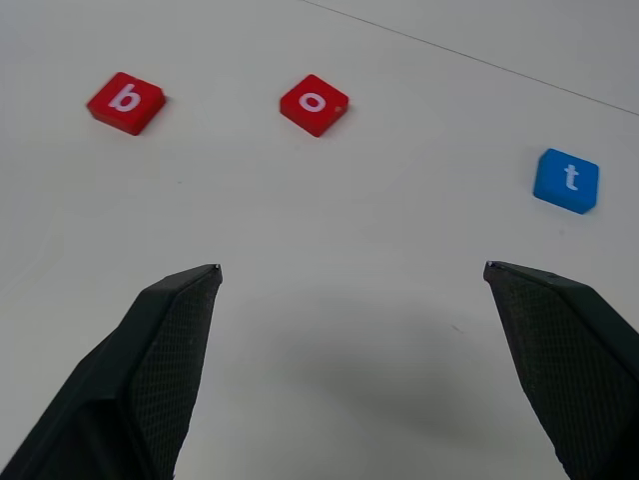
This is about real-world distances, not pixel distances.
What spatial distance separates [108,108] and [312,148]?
0.113 m

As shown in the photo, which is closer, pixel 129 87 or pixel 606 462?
pixel 606 462

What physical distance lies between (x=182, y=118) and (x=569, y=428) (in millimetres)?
220

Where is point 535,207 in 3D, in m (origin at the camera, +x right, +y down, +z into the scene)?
(0.126, -0.019, 0.223)

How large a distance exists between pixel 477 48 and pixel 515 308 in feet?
0.821

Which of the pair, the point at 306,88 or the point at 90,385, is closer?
the point at 90,385

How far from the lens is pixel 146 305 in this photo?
72 millimetres

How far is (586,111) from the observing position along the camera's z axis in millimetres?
261

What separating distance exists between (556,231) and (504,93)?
103 millimetres

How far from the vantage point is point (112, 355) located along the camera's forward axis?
0.201 ft

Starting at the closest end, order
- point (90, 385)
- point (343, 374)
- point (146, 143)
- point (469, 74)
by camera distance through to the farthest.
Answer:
point (90, 385), point (343, 374), point (146, 143), point (469, 74)

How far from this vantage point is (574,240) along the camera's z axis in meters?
0.216

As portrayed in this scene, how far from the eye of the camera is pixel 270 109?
0.761 feet

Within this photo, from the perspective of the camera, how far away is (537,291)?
0.266 ft

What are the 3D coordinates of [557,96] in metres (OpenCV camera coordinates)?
(0.165, -0.098, 0.265)

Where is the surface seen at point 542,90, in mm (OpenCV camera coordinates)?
(156, -103, 265)

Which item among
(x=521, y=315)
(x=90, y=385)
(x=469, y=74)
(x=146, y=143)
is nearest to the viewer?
(x=90, y=385)

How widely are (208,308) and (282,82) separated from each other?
0.608 feet

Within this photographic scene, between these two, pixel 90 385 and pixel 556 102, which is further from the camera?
pixel 556 102

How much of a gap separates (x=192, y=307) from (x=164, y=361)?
1.6 cm

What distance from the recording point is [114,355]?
2.42 inches

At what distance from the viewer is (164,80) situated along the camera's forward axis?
23.3 centimetres

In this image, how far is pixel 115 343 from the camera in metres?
0.064
